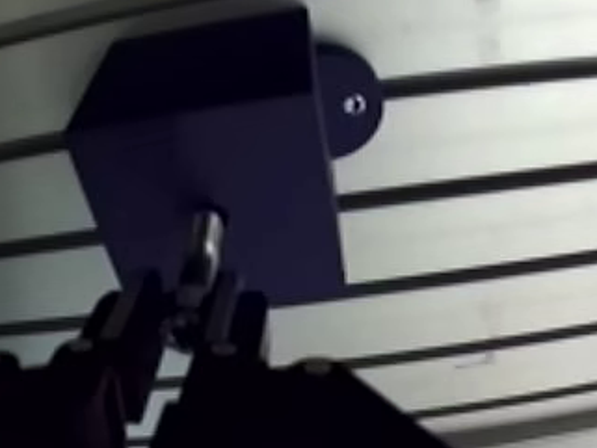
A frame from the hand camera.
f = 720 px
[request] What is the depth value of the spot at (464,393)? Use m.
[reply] About 0.38m
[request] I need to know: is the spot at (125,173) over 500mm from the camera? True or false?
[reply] False
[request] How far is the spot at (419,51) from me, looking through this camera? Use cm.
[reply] About 26cm
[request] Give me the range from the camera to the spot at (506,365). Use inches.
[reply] About 14in
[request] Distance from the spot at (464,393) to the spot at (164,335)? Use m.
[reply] About 0.25m
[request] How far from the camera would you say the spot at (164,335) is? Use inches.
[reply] About 7in
